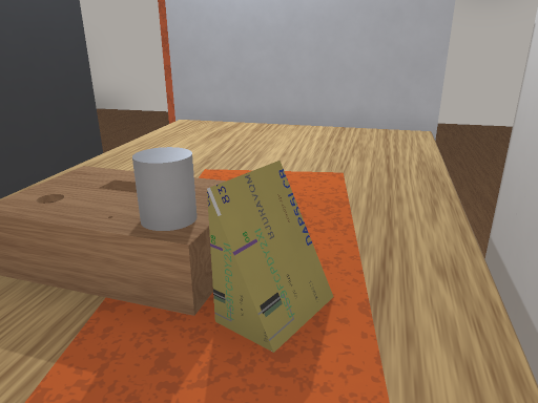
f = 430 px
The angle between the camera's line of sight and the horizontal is 22 degrees.
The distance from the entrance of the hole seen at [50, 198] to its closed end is 0.007 m.
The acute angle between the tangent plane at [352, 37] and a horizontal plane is 90 degrees.
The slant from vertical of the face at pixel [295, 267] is 27 degrees.
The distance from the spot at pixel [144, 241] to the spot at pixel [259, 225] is 0.090 m.
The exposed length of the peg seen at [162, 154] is 0.056 m.
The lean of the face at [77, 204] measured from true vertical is 90 degrees.
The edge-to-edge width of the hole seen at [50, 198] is 0.024 m.
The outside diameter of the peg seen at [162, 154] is 0.047 m.
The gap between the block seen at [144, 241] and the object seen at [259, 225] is 0.019 m.
